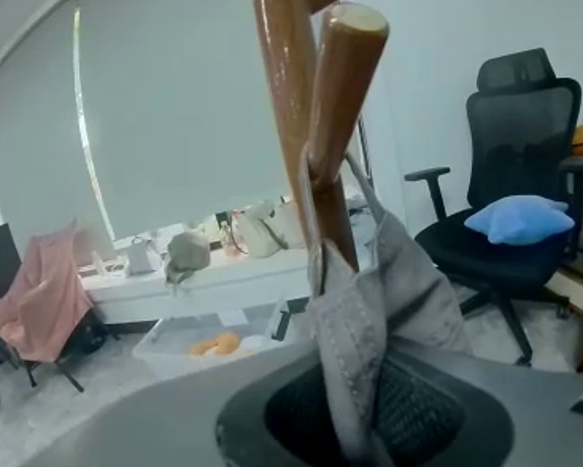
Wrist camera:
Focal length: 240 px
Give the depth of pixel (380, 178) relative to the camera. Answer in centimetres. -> 116.0 cm
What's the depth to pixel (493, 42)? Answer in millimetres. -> 765 mm
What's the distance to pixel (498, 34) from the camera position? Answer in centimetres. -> 74.0 cm
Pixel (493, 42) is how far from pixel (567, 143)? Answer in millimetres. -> 771 mm
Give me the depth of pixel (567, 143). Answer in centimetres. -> 49.1 cm
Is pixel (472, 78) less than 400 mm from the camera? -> no
